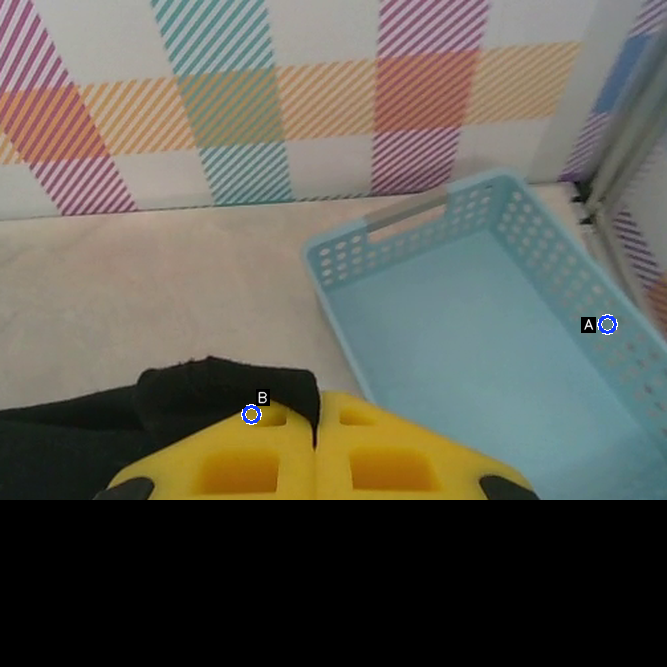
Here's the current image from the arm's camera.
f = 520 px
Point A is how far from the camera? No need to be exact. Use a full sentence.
The photo places point A at a depth of 43 centimetres.
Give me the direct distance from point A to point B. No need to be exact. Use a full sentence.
Between point A and point B, the distance is 41 centimetres.
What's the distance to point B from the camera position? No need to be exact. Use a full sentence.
Along the camera's viewing axis, point B is 8 centimetres out.
